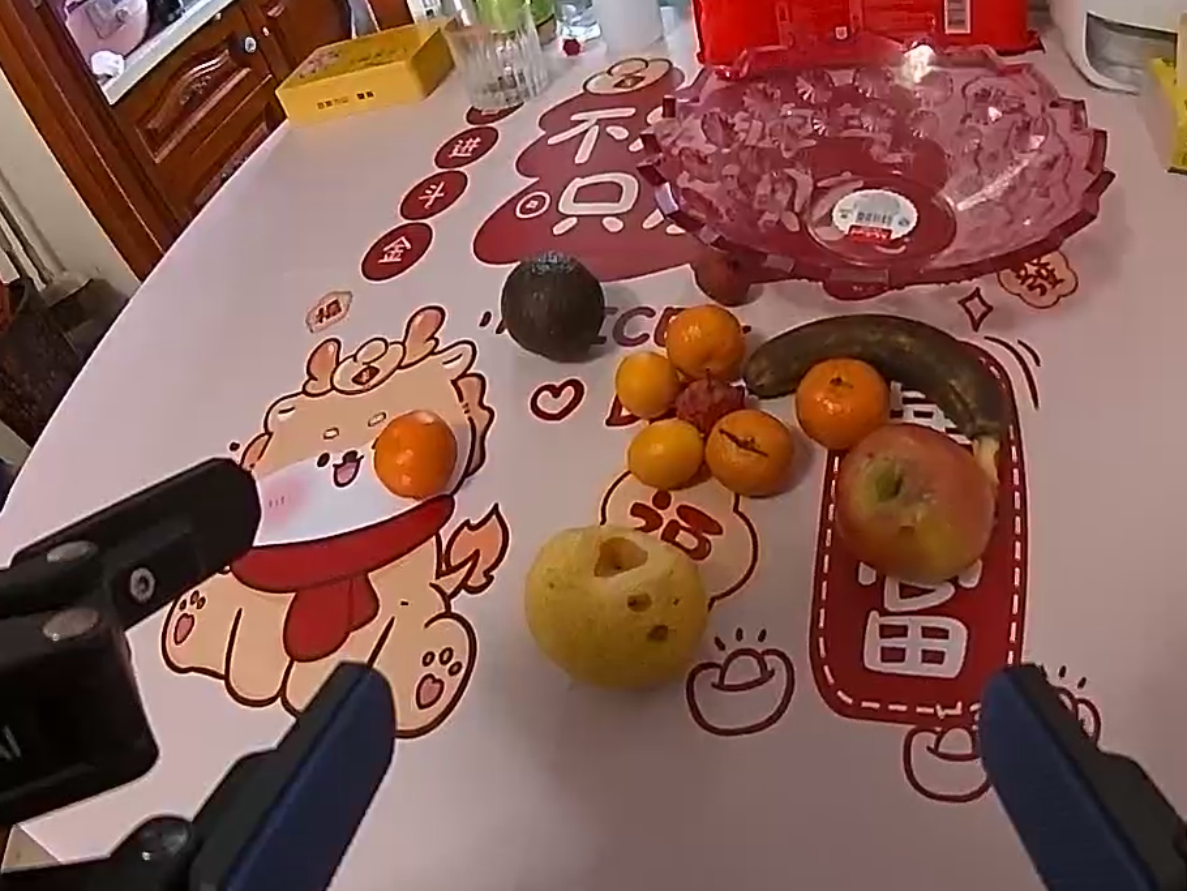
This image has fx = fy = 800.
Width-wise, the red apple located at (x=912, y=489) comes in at 0.067 m.
